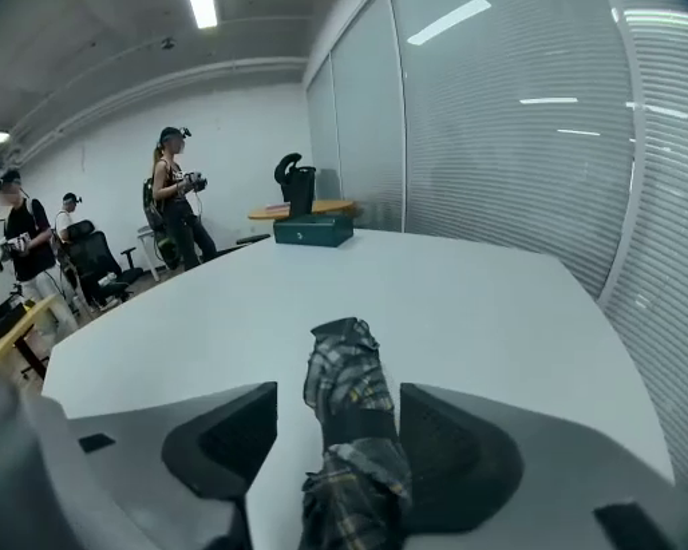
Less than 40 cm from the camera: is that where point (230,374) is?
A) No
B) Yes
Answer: B
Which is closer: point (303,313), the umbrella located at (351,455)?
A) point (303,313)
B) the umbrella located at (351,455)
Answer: B
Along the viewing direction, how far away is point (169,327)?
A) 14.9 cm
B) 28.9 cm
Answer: B
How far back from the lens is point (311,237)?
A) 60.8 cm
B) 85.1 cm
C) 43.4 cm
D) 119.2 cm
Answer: A
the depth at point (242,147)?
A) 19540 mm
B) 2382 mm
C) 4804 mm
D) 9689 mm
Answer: B
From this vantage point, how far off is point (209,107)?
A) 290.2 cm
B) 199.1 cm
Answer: B
